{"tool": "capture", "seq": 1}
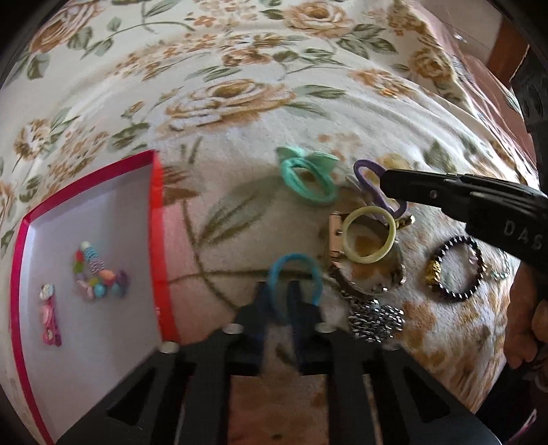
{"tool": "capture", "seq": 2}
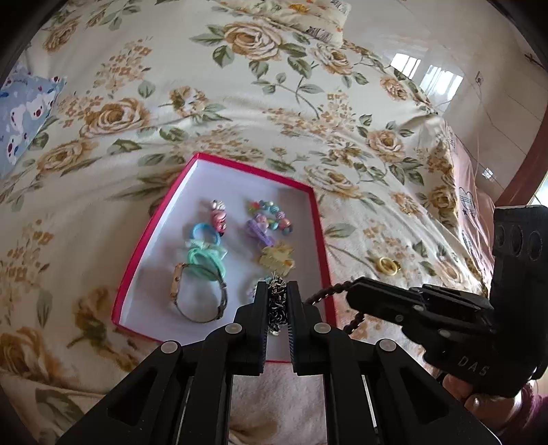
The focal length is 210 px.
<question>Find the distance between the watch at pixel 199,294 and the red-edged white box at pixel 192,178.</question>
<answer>21.2cm</answer>
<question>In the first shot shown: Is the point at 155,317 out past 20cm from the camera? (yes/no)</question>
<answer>No</answer>
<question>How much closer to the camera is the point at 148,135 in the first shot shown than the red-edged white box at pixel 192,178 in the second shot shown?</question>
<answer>16.1cm</answer>
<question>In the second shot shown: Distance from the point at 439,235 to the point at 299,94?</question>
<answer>59.6cm</answer>
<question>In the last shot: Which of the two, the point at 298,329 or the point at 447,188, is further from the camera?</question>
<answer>The point at 447,188</answer>
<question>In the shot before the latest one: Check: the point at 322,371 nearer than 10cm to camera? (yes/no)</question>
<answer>Yes</answer>
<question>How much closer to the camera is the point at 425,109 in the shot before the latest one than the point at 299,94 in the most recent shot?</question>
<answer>34.3cm</answer>
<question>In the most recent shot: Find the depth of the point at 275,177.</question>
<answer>39.3cm</answer>
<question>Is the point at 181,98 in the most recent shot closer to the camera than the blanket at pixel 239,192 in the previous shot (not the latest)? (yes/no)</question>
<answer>No</answer>
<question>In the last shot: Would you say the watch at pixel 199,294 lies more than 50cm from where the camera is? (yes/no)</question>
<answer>No</answer>
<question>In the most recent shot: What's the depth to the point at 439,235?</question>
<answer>49.4cm</answer>
